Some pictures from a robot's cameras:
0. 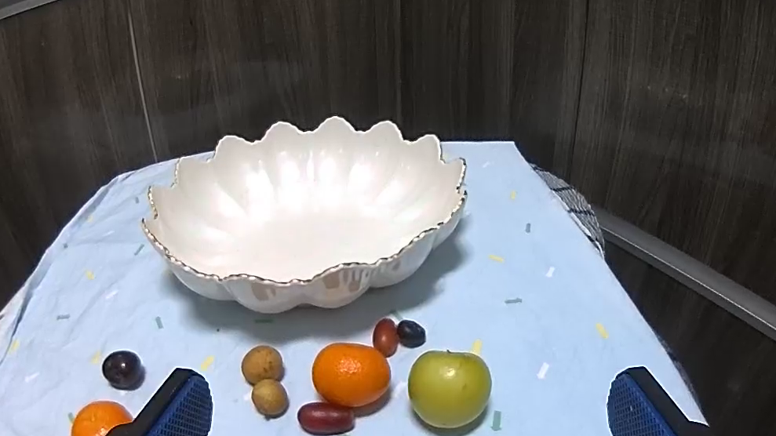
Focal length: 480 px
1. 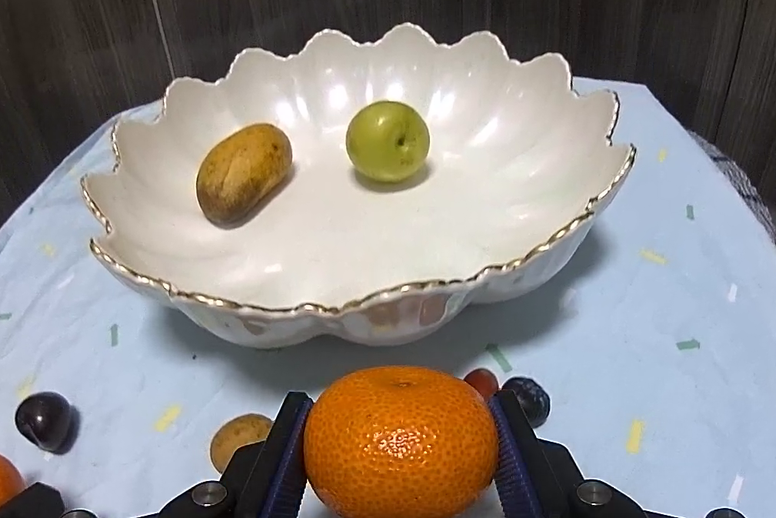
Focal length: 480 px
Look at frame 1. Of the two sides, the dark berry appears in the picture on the right.
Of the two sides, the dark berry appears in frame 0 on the left.
